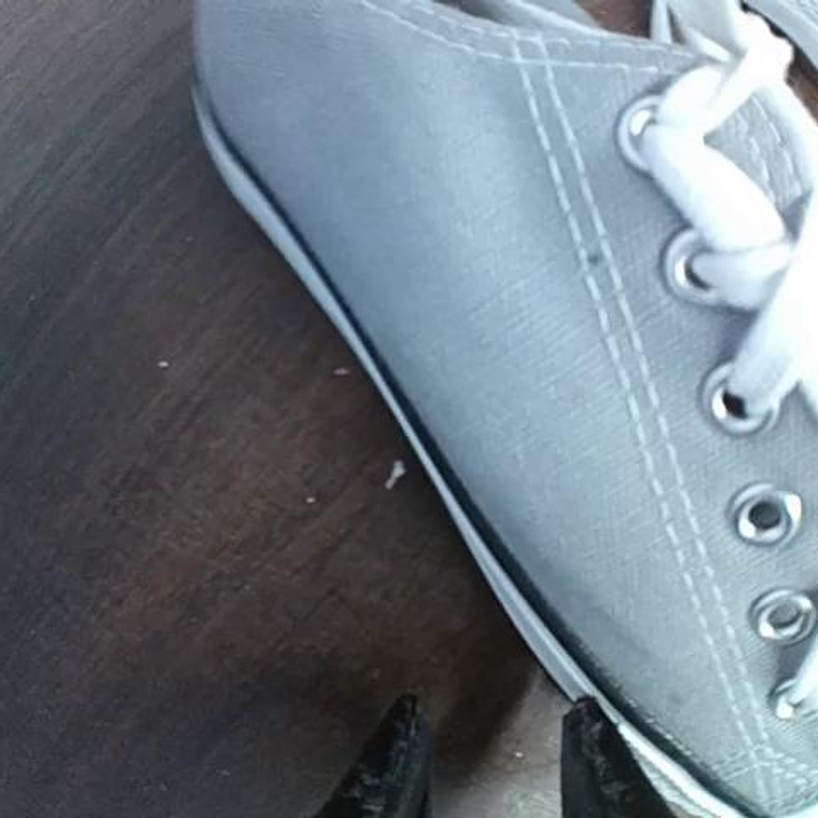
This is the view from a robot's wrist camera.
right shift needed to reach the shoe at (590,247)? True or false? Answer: true
